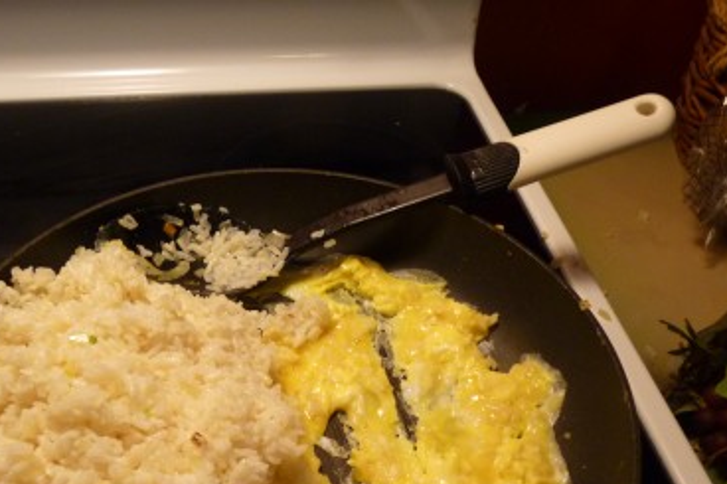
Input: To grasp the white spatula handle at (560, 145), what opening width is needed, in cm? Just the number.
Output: 2.2
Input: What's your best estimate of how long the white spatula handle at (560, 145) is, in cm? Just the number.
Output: 11.3
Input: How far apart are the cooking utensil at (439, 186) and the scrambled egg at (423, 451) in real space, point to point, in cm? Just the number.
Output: 12.9
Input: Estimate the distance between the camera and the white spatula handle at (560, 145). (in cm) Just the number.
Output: 58.1
